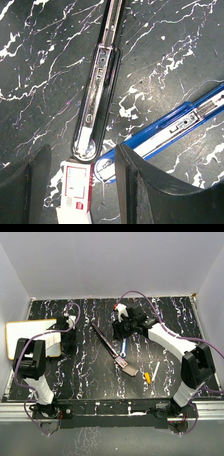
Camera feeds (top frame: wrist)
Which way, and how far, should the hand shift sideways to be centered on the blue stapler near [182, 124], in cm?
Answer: Right 10.8 centimetres.
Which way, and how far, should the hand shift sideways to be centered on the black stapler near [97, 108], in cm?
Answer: Right 1.3 centimetres.
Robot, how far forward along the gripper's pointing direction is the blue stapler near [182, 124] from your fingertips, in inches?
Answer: 2.8 inches.
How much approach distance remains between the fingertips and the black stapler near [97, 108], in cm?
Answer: 9.9 centimetres.
